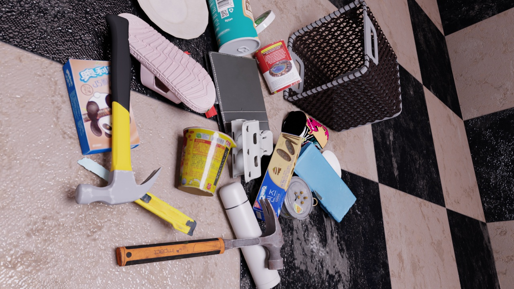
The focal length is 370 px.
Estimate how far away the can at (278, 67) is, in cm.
95.4
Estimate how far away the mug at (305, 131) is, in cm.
98.7
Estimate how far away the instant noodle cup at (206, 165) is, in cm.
69.6
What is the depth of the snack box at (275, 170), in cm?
83.8
